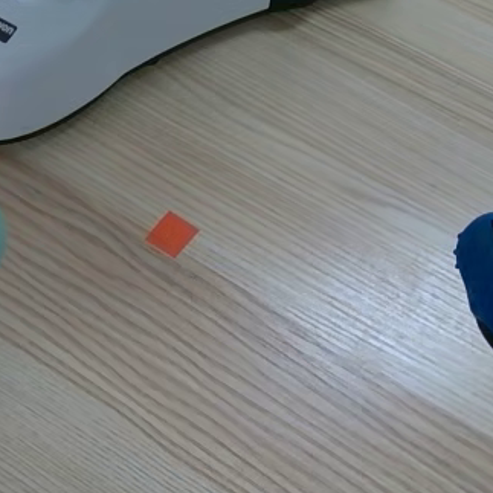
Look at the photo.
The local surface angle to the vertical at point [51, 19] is 65°.
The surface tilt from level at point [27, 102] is 77°.
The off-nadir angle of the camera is 24°.
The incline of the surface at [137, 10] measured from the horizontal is 82°.
